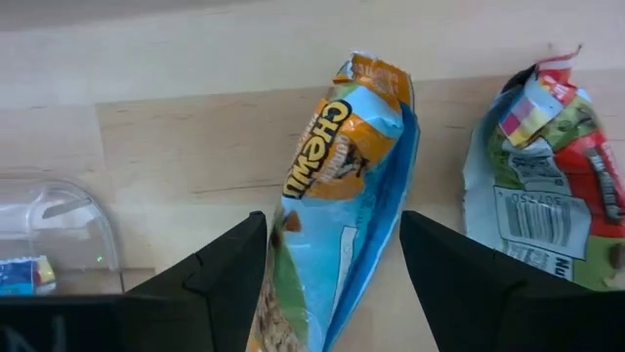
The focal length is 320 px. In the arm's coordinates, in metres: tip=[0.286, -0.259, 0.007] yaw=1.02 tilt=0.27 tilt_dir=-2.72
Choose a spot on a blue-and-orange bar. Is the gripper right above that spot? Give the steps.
Blue-and-orange bar: pixel (341, 186)
Spot straight below the gripper: (340, 228)
Gap right in the picture ≈ 0.001 m
Gap up in the picture ≈ 0.017 m
Picture right, in the arm's axes = (cos(yaw), sin(yaw)) = (cos(1.02), sin(1.02)) = (0.523, 0.852)
Picture up, in the arm's axes = (-sin(yaw), cos(yaw)) = (-0.852, 0.523)
Move = gap right · picture right + gap up · picture up = 0.001 · (0.523, 0.852) + 0.017 · (-0.852, 0.523) = (-0.014, 0.010) m
Goal = tip + move = (0.286, -0.259) + (-0.014, 0.010) = (0.272, -0.249) m
Length of the move = √((-0.014)² + 0.010²) = 0.017 m
Lined up (within 0.02 m)? 0.017 < 0.02, so yes
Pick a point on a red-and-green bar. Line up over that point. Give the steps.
Red-and-green bar: pixel (547, 167)
Spot straight below the gripper: (340, 228)
Gap right in the picture ≈ 0.056 m
Gap up in the picture ≈ 0.025 m
Picture right, in the arm's axes = (cos(yaw), sin(yaw)) = (cos(1.02), sin(1.02)) = (0.523, 0.852)
Picture up, in the arm's axes = (-sin(yaw), cos(yaw)) = (-0.852, 0.523)
Move = gap right · picture right + gap up · picture up = 0.056 · (0.523, 0.852) + 0.025 · (-0.852, 0.523) = (0.008, 0.061) m
Goal = tip + move = (0.286, -0.259) + (0.008, 0.061) = (0.294, -0.198) m
Length of the move = √(0.008² + 0.061²) = 0.062 m
Already lined up (within 0.02 m)? 0.062 ≥ 0.02, so no
